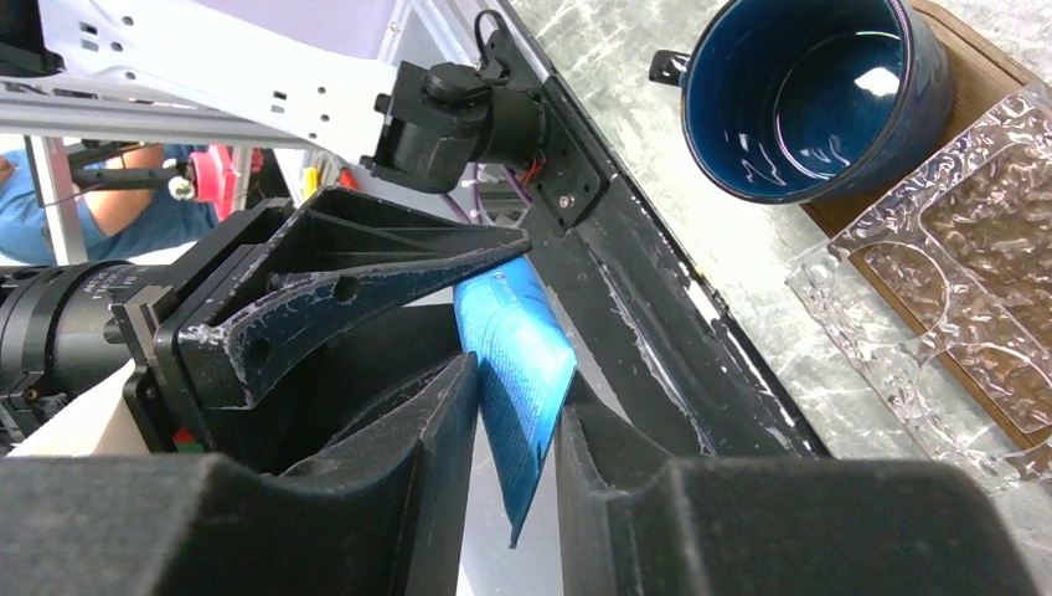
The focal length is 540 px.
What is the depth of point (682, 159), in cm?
37.5
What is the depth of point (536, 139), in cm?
45.3
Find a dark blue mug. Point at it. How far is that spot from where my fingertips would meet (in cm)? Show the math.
Where the fingertips would meet: at (514, 363), depth: about 14.9 cm
Dark blue mug: at (813, 77), depth: about 27.0 cm
Ahead = object depth - fingertip depth = 27.0 - 14.9 = 12.1 cm
Right of the fingertips: about 14.6 cm
Down from the fingertips: about -12.9 cm
Distance = sqrt(ahead^2 + right^2 + down^2) = sqrt(12.1^2 + 14.6^2 + (-12.9)^2) = 22.9 cm
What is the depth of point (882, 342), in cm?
19.9
